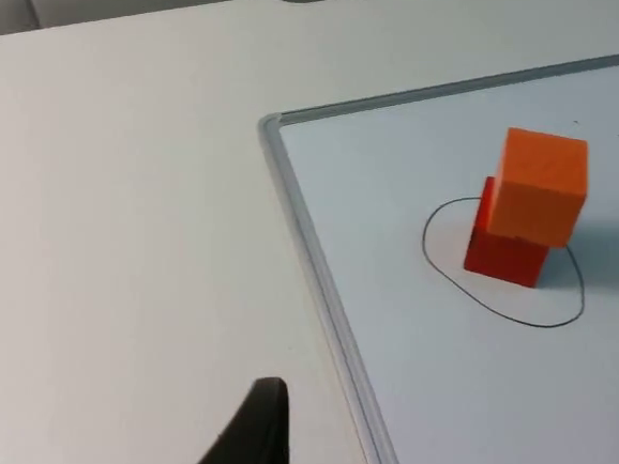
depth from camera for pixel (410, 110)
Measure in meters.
~0.598 m
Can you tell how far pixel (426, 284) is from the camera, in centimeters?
~46.5 cm
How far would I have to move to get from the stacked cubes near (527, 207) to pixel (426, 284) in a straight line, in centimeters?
~9.7 cm
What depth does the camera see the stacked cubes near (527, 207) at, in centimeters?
~39.9 cm
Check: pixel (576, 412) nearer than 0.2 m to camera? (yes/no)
no
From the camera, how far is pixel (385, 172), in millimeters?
~544 mm
